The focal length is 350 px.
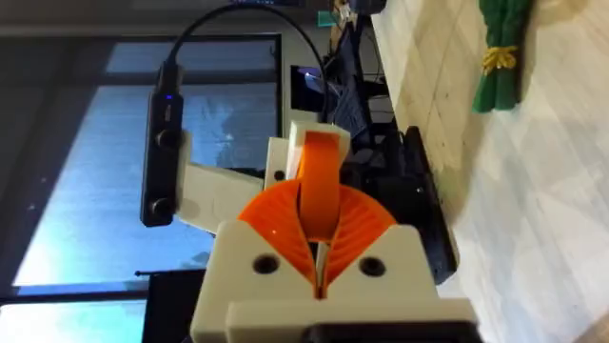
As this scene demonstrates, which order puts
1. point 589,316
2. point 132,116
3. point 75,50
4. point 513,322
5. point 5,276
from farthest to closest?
1. point 75,50
2. point 132,116
3. point 5,276
4. point 513,322
5. point 589,316

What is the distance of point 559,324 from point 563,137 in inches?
4.89

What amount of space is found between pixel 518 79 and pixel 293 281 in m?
0.251

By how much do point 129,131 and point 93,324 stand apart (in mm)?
1539

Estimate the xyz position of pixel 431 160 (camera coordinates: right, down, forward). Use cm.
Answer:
(15.5, -0.8, 44.0)

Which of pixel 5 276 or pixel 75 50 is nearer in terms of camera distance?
pixel 5 276

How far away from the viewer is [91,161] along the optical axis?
2.840m

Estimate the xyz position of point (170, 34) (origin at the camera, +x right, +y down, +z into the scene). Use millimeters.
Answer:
(-1443, -1382, 3644)

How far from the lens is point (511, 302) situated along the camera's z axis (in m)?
0.282

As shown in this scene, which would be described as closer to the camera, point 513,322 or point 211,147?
point 513,322

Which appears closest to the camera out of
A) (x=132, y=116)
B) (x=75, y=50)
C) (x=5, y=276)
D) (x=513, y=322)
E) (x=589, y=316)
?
(x=589, y=316)

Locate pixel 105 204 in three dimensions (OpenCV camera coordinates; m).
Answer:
(-1.556, 0.289, 2.659)

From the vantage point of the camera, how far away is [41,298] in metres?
2.323

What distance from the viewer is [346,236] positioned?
5.13 inches

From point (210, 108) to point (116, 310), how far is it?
6.097ft

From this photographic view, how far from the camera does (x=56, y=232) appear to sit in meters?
2.540

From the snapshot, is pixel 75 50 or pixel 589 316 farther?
pixel 75 50

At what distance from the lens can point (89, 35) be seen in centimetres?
356.6

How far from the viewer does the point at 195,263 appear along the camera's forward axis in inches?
96.83

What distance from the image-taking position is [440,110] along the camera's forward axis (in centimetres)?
41.0

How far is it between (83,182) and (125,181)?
0.321m

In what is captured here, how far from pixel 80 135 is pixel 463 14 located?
3.355m

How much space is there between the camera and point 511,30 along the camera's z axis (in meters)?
0.254
